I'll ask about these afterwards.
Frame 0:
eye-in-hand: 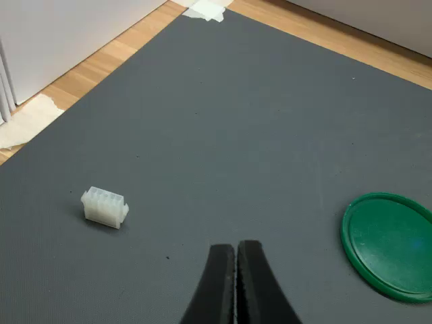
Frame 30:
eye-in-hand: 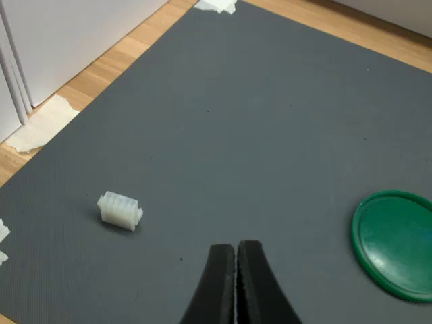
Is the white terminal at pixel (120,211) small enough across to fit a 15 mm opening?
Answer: no
